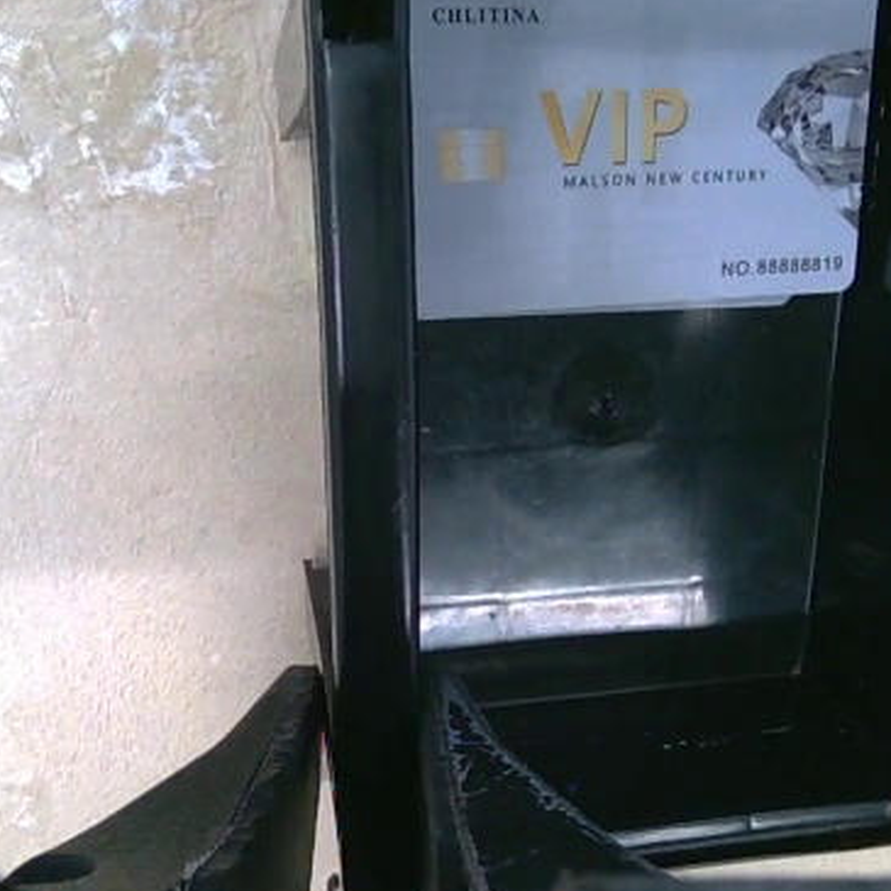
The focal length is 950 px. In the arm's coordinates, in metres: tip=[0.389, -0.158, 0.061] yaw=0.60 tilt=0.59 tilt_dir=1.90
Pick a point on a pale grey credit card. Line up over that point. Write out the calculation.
Pale grey credit card: pixel (640, 115)
Going straight down, the gripper lands at: (369, 685)
Error right in the image ≈ 0.055 m
Error up in the image ≈ 0.089 m
Image right, in the arm's axes = (cos(yaw), sin(yaw)) = (cos(0.60), sin(0.60)) = (0.825, 0.565)
Image up, in the arm's axes = (-sin(yaw), cos(yaw)) = (-0.565, 0.825)
Move = error right × image right + error up × image up = 0.055 × (0.825, 0.565) + 0.089 × (-0.565, 0.825) = (-0.005, 0.104) m
Goal = tip + move = (0.389, -0.158) + (-0.005, 0.104) = (0.384, -0.054) m
Distance to move = √((-0.005)² + 0.104²) = 0.104 m
Lined up to begin with (within 0.02 m)? 0.104 ≥ 0.02, so no
